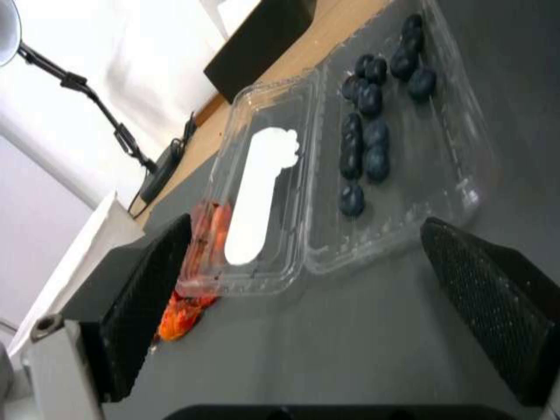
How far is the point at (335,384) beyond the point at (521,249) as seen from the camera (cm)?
3 cm
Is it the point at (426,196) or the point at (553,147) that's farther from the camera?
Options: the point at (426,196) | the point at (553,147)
the point at (426,196)
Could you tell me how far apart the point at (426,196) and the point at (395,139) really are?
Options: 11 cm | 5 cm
5 cm
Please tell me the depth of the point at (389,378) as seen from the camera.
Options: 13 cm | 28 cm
13 cm
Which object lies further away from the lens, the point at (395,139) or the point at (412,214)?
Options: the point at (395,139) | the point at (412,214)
the point at (395,139)
